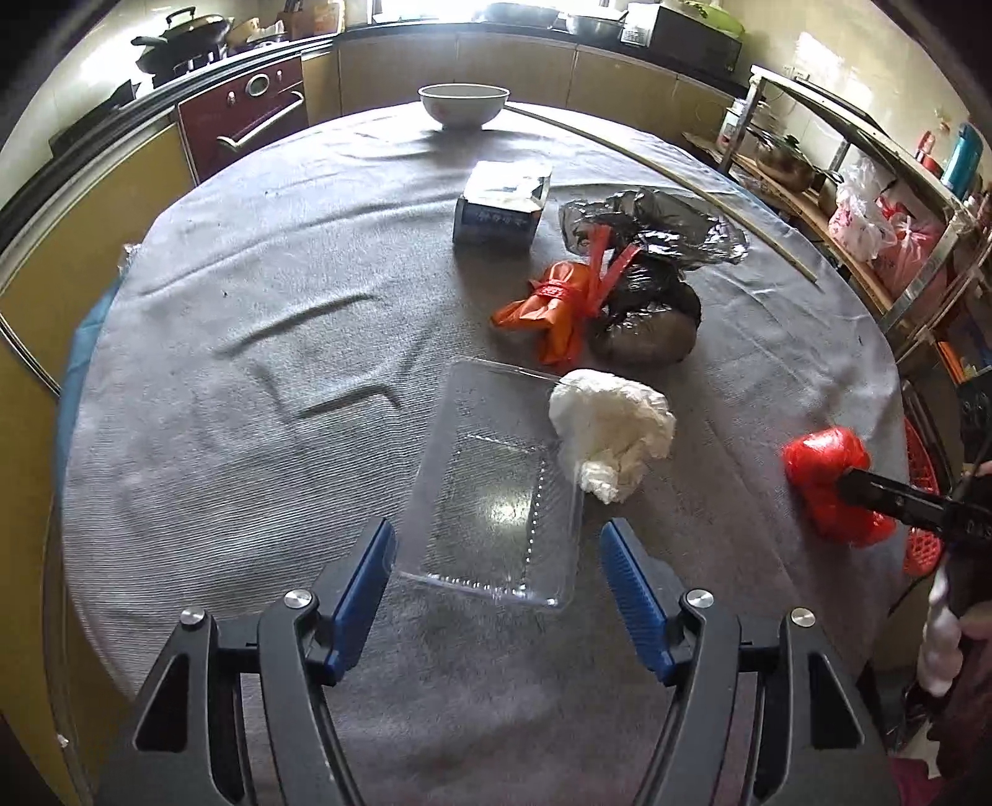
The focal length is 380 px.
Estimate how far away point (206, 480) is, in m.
0.15
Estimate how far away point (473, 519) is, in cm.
15.3
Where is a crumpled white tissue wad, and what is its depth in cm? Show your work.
Location: (611, 434)
Edges: (549, 397), (651, 460)
Span in pixels = √((651 − 549)² + (460 − 397)²) = 120 px
Physical span ≈ 5.0 cm
Distance = focal length × physical span ÷ span in pixels = 380 × 5.0 ÷ 120 = 15.8 cm
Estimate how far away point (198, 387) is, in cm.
17.0
